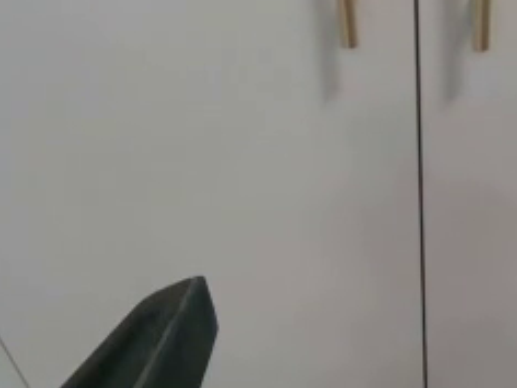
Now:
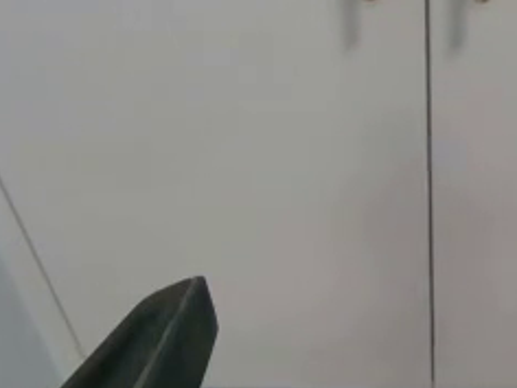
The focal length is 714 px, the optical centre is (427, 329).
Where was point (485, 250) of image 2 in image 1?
[484, 312]
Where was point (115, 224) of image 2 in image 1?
[71, 284]
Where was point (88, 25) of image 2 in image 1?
[29, 70]
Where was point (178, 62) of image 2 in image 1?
[133, 111]
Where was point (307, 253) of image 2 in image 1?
[286, 314]
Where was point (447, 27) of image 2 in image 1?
[441, 73]
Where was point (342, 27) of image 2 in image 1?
[320, 73]
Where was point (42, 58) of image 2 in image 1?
out of view
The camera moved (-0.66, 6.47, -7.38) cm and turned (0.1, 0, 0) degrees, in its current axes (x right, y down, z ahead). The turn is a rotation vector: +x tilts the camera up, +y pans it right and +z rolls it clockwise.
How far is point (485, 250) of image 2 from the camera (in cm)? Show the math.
Match in image 1: (484, 312)
Lens distortion: small
Corrected for the turn = (484, 312) rotated by (-0.1, 0, 0) degrees = (484, 313)
Shift in y = 313 - 250 = 63 px
Pixels from centre = 313 - 329 = -16 px
Depth = (focal length × move down - pixels from centre × move ahead) / shift = (714 × 6.47 - (-16) × (-7.38)) / 63 = (4619.58 - 118.08) / 63 = 4501.5 / 63 = 71.5 cm
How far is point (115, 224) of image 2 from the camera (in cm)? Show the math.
Match in image 1: (71, 284)
Lens distortion: small
Corrected for the turn = (71, 284) rotated by (-0.1, 0, 0) degrees = (71, 285)
Shift in y = 285 - 224 = 61 px
Pixels from centre = 285 - 329 = -44 px
Depth = (focal length × move down - pixels from centre × move ahead) / shift = (714 × 6.47 - (-44) × (-7.38)) / 61 = (4619.58 - 324.72) / 61 = 4294.86 / 61 = 70.4 cm
